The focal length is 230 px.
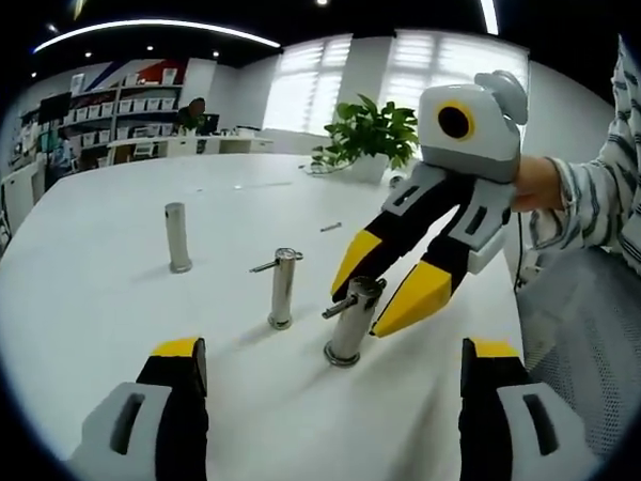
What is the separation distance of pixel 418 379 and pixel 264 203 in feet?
1.212

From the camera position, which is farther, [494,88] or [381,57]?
[381,57]

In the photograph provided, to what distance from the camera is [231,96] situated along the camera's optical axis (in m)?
4.356

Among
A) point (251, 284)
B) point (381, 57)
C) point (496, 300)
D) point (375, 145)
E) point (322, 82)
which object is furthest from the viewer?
point (322, 82)

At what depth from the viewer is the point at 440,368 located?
140 mm

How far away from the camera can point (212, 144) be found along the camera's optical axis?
3714 mm

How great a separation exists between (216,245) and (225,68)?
5.889 meters

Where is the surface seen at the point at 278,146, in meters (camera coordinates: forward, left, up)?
(3.649, 0.742, 1.623)

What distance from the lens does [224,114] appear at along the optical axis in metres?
4.437

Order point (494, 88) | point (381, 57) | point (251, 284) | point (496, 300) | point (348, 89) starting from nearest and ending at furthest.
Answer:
point (494, 88)
point (251, 284)
point (496, 300)
point (381, 57)
point (348, 89)

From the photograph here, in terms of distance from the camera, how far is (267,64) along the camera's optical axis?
3512 millimetres

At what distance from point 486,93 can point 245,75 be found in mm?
5712

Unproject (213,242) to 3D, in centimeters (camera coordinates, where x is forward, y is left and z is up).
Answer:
(25.1, 13.0, -0.2)

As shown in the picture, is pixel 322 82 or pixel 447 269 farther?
pixel 322 82

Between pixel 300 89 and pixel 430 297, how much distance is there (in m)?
3.994

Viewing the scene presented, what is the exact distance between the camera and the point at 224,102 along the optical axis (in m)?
4.291

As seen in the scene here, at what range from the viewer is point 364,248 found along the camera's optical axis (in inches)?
5.42

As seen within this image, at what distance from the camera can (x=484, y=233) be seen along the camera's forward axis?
4.08 inches

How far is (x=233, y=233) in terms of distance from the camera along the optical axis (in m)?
0.282

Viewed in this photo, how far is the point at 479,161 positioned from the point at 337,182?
24.99 inches

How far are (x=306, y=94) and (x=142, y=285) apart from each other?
149.88 inches

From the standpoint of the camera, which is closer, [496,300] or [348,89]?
[496,300]

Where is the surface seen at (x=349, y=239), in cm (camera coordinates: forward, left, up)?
(32.9, -4.3, 0.1)
